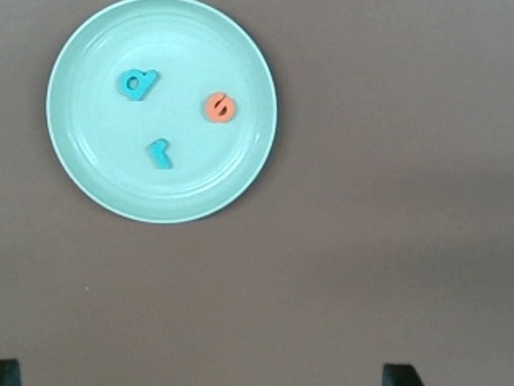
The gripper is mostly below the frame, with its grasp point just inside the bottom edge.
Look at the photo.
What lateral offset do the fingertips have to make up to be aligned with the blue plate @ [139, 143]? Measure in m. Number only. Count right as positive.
-0.083
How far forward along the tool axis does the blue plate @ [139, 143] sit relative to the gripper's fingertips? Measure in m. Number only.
0.395
